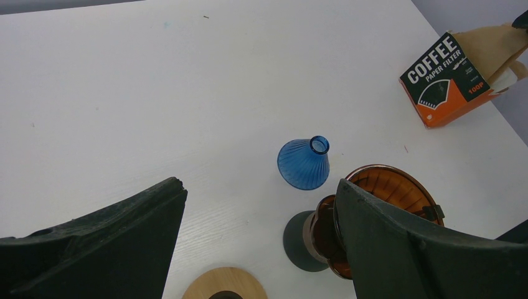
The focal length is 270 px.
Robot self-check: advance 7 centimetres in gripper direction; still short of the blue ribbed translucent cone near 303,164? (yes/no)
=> yes
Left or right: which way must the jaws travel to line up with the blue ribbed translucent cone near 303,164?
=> I'm going with right.
